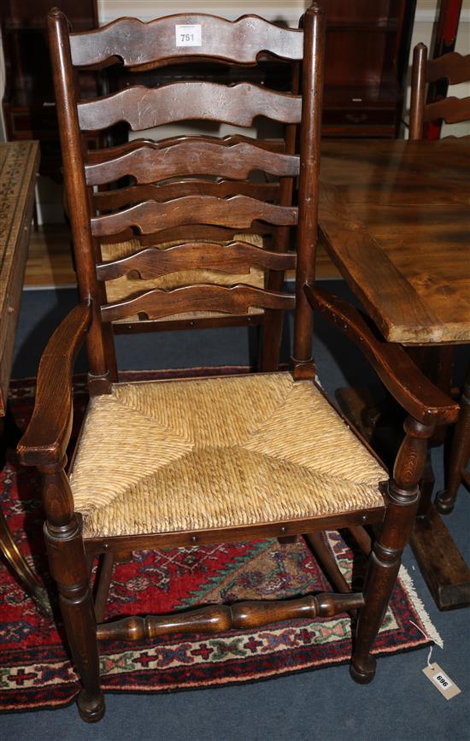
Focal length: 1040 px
**Question:** What's the end-to-end length of the woven rush seat at <216, 457>? A rough figure will do.
**Answer:** roughly 0.5 meters

**Question:** Does the chair back post at <75, 185> measure wider than 0.07 meters across? Yes or no?
**Answer:** no

**Question:** depth from camera for the chair back post at <75, 185>
A rough figure will do.
**Answer:** roughly 1.8 meters

